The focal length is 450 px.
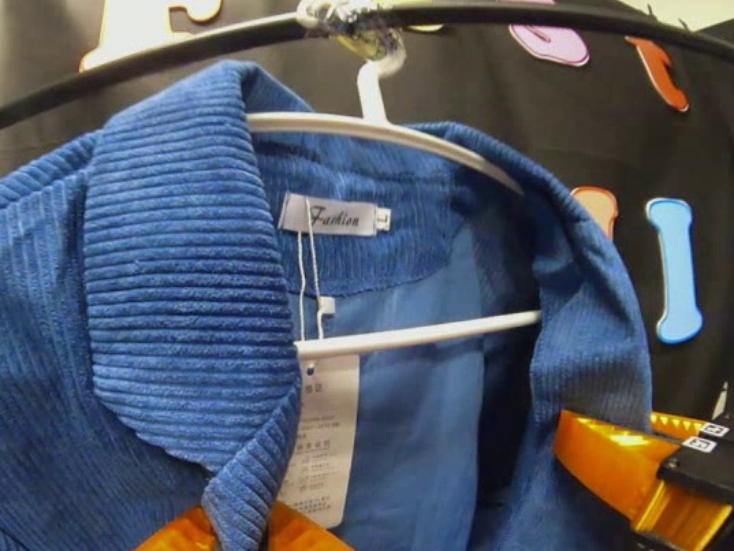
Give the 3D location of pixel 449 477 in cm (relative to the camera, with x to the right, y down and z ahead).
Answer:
(4.6, 10.6, 18.8)

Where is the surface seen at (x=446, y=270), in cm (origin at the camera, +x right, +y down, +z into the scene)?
(3.6, -0.3, 19.6)

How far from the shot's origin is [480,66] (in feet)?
1.866

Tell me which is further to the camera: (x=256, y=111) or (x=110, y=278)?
(x=256, y=111)

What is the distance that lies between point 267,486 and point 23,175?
12.6 centimetres

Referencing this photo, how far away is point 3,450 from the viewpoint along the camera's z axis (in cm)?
8.3

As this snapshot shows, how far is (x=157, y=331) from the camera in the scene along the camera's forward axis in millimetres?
99

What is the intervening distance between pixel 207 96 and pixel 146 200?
4.3 centimetres

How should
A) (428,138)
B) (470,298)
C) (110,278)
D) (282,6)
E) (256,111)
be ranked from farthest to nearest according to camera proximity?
1. (282,6)
2. (470,298)
3. (428,138)
4. (256,111)
5. (110,278)

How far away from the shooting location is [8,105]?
0.175 m

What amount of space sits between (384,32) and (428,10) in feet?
0.088

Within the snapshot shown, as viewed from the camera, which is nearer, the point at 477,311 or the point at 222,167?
the point at 222,167

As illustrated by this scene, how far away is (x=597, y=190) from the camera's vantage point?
58.0cm

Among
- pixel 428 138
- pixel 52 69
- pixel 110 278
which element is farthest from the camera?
pixel 52 69

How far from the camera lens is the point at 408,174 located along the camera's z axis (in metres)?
0.189

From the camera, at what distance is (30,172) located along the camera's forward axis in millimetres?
98

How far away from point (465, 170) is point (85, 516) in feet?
0.718

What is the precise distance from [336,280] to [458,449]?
0.110 metres

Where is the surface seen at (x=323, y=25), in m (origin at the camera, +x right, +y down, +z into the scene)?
(-0.011, -0.130, 0.171)

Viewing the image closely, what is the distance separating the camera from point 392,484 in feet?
0.570

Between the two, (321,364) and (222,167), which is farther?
(321,364)

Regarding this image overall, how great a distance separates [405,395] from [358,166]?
11.0 cm

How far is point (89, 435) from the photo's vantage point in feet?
0.323
